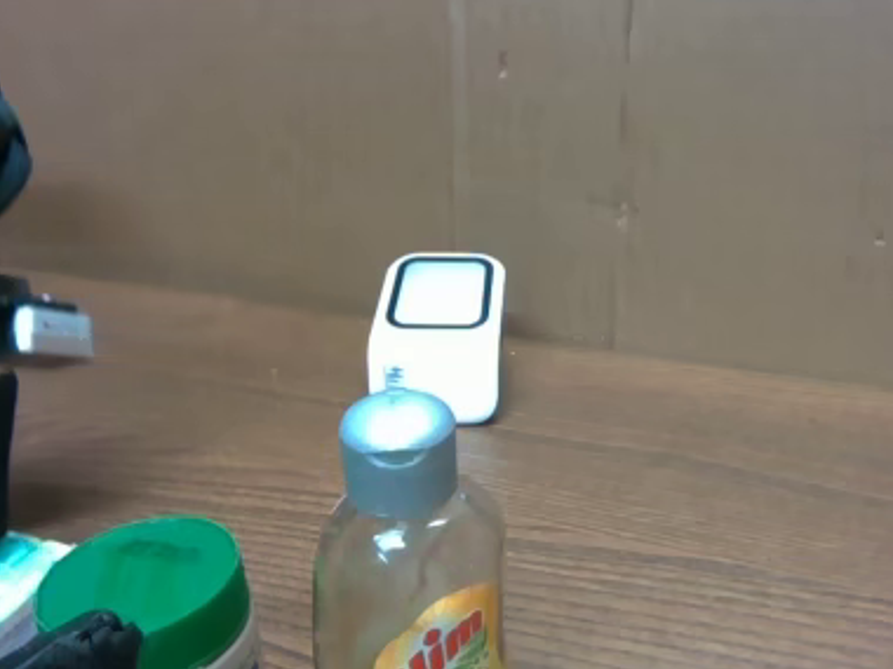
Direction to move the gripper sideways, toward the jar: left.
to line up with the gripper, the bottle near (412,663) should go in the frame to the right.
